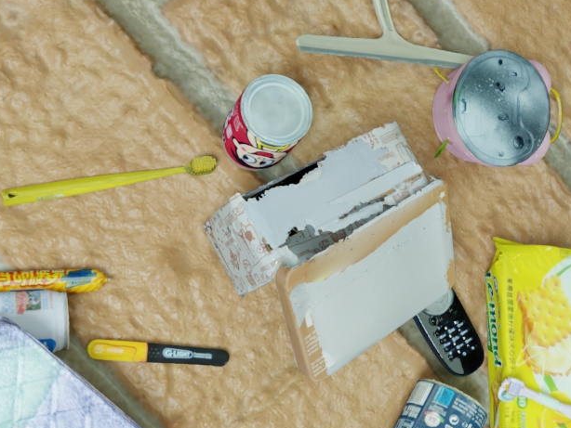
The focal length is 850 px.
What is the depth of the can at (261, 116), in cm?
78.3
